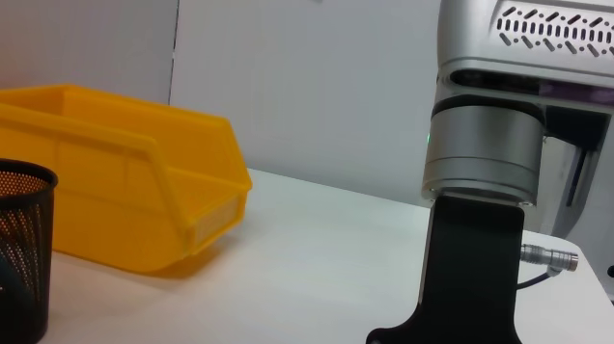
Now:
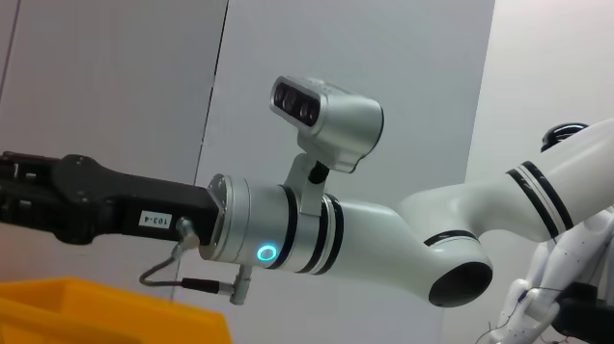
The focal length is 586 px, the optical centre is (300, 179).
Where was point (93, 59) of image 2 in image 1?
out of view
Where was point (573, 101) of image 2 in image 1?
out of view
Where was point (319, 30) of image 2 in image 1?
out of view
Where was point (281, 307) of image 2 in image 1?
[278, 113]
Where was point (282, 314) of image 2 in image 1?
[279, 119]
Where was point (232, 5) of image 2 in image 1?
out of view
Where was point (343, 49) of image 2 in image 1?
out of view
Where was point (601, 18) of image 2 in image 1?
out of view
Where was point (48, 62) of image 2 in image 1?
out of view
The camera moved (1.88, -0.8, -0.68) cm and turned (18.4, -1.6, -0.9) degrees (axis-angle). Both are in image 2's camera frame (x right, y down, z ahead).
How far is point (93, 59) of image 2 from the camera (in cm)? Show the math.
In image 1: out of view, so can't triangulate
Estimated depth ~ 64.4 cm
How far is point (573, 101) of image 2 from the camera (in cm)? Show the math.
In image 1: out of view, so can't triangulate
Estimated depth ~ 223.7 cm
